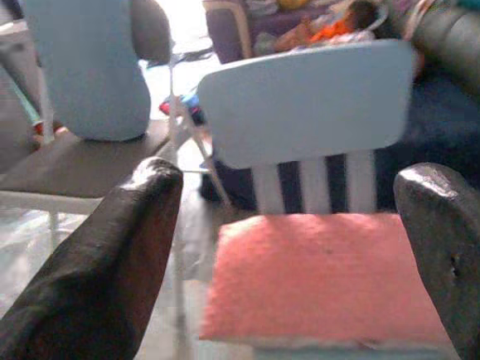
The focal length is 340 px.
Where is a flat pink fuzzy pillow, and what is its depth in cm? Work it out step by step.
Location: (320, 272)
Edges: (325, 342), (327, 216)
Size in pixels = √((327 − 325)² + (342 − 216)²) = 126 px
Real size ≈ 21.1 cm
Distance = focal length × real size ÷ size in pixels = 340 × 21.1 ÷ 126 = 56.9 cm
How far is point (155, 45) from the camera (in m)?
0.817
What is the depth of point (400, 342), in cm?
47.3
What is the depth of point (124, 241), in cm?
6.4
